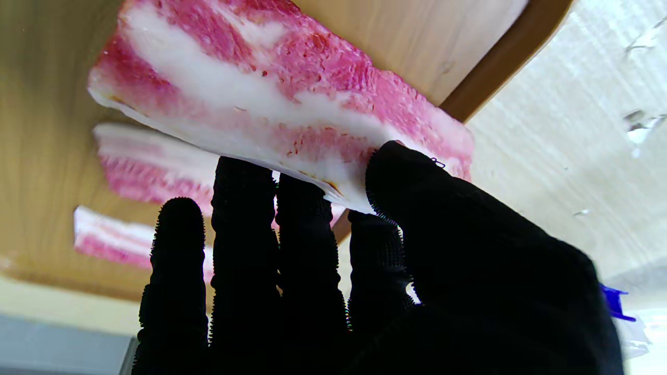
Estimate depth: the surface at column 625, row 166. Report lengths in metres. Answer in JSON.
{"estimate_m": 0.201}
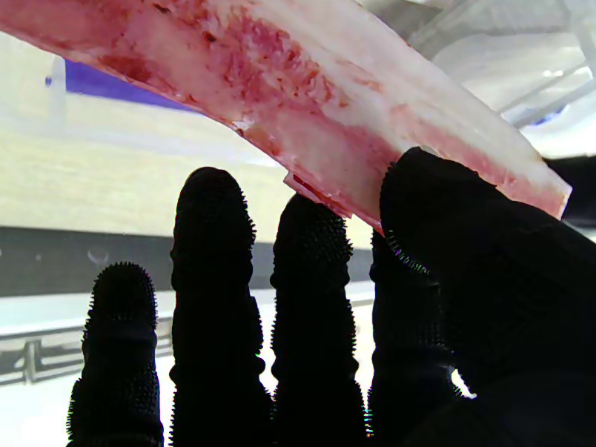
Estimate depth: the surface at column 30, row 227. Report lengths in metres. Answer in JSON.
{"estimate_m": 0.391}
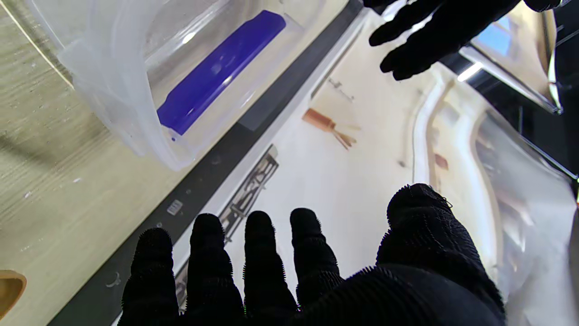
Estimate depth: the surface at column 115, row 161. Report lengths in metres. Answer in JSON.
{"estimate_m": 0.224}
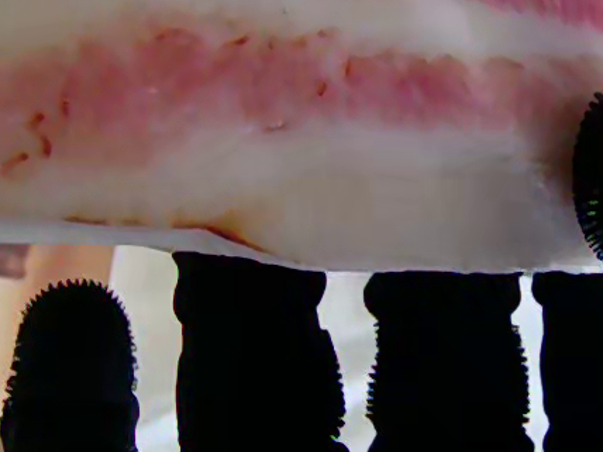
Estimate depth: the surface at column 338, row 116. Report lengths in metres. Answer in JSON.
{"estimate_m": 0.096}
